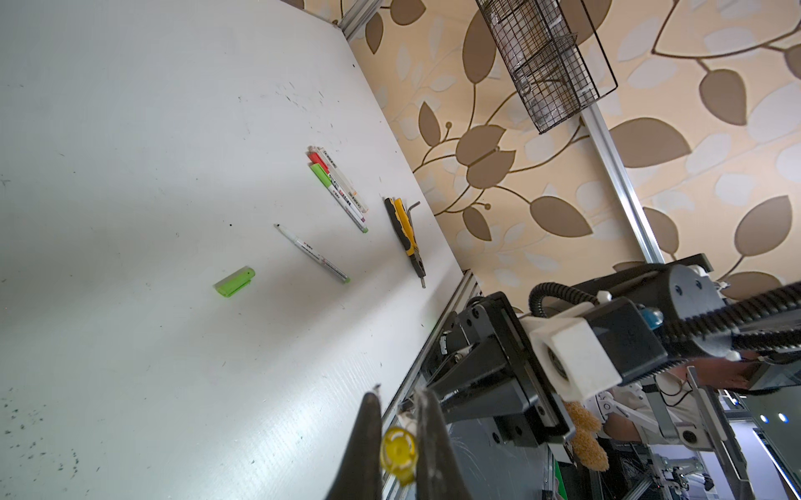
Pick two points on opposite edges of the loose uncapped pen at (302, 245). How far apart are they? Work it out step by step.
True size ≈ 13.0 cm
Opposite edges: (276, 225), (348, 281)
Size in pixels = √((348 - 276)² + (281 - 225)²) = 91 px
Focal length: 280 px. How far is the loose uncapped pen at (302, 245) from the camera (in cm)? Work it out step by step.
Distance = focal length · true size / size in pixels = 280 · 13.0 / 91 = 40.0 cm
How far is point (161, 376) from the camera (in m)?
0.240
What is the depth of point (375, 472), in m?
0.066
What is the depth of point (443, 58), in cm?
71.2
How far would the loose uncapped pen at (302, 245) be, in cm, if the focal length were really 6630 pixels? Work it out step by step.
Distance = focal length · true size / size in pixels = 6630 · 13.0 / 91 = 947.1 cm
